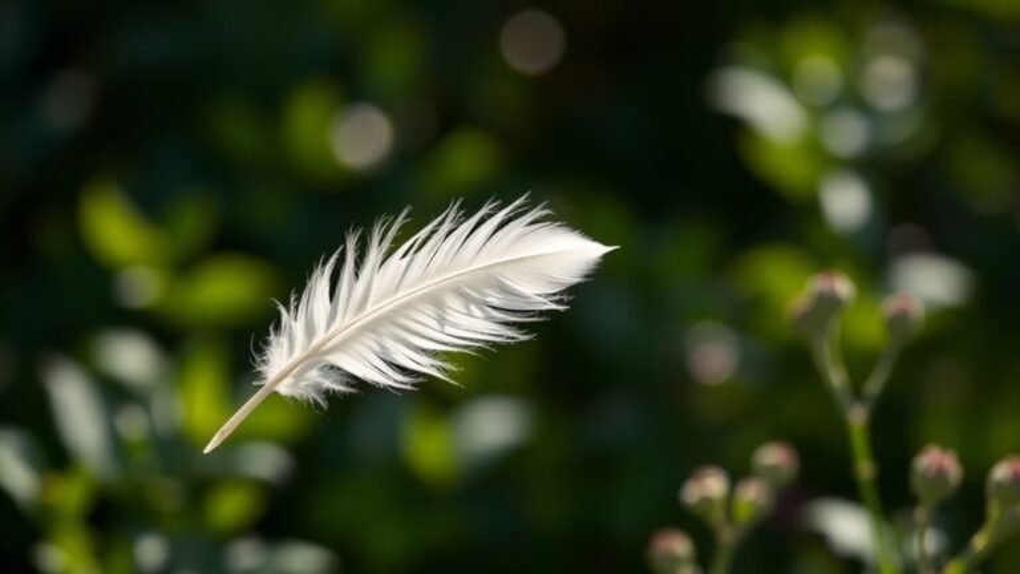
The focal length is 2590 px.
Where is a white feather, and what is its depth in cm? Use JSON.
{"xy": [420, 302], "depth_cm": 44.1}
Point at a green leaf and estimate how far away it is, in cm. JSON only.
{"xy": [221, 292], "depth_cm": 59.4}
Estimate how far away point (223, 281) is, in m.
0.592
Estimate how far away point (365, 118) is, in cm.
67.0
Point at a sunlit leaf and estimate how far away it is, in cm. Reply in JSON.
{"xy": [80, 416], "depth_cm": 55.9}
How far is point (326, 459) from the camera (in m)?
0.589
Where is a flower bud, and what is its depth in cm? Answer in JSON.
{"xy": [822, 302], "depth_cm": 45.8}
